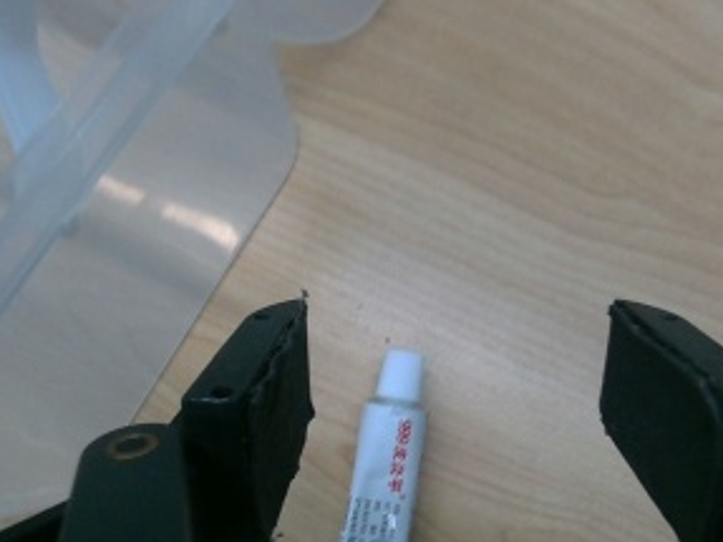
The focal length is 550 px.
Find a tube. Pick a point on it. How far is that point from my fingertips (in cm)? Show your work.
Where the fingertips would meet: at (452, 344), depth ≈ 11.2 cm
Tube: at (381, 492), depth ≈ 16.0 cm
Ahead = object depth - fingertip depth = 16.0 - 11.2 = 4.8 cm
Right of the fingertips ≈ -1.7 cm
Down from the fingertips ≈ 4.7 cm
Distance = sqrt(ahead^2 + right^2 + down^2) = sqrt(4.8^2 + (-1.7)^2 + 4.7^2) = 6.9 cm
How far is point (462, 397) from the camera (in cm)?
18.8
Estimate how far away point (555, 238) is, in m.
0.204
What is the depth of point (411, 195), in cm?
20.7
